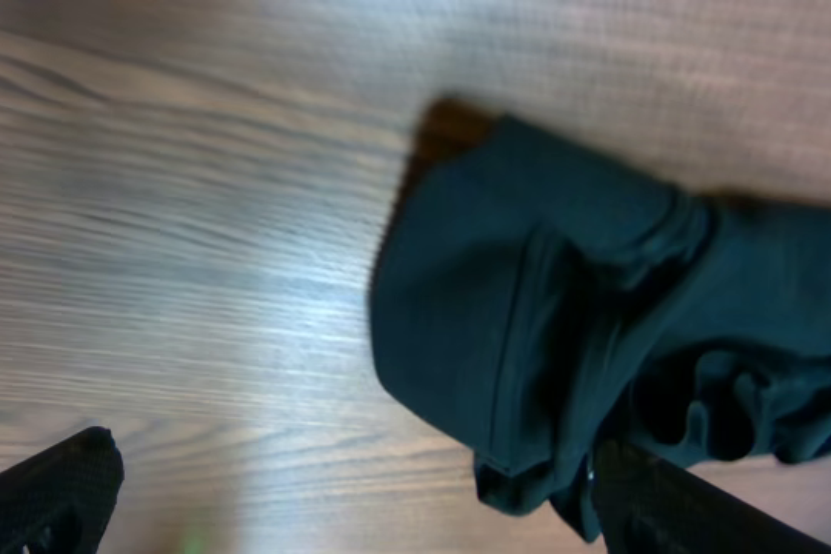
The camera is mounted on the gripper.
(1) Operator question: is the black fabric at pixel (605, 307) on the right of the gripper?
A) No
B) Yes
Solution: B) Yes
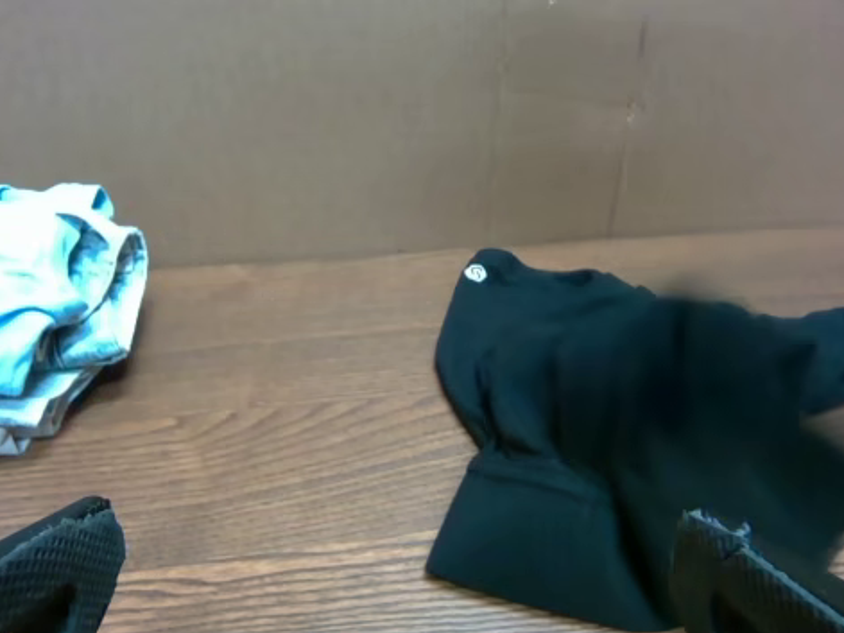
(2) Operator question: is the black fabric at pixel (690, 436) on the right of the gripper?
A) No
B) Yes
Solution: B) Yes
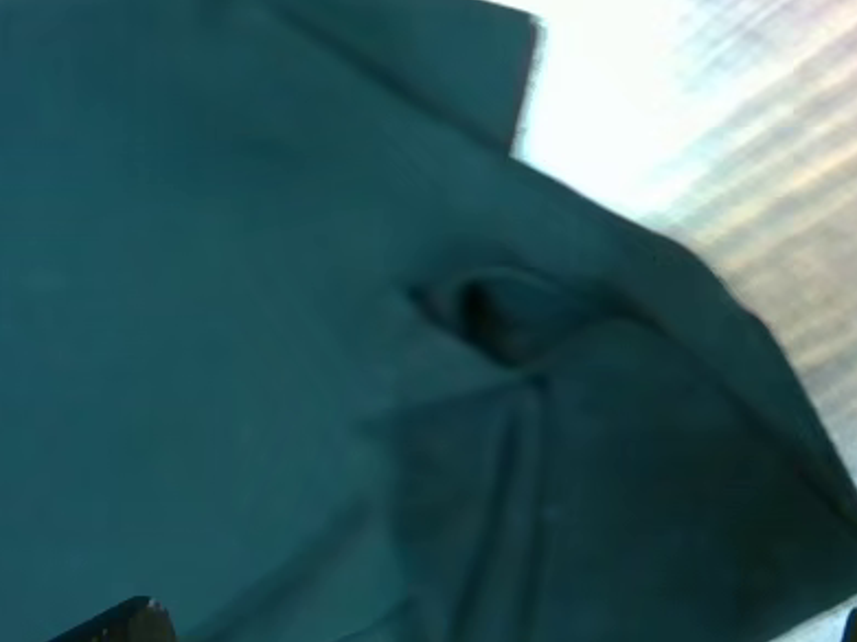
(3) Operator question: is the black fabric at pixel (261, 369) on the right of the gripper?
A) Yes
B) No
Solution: B) No
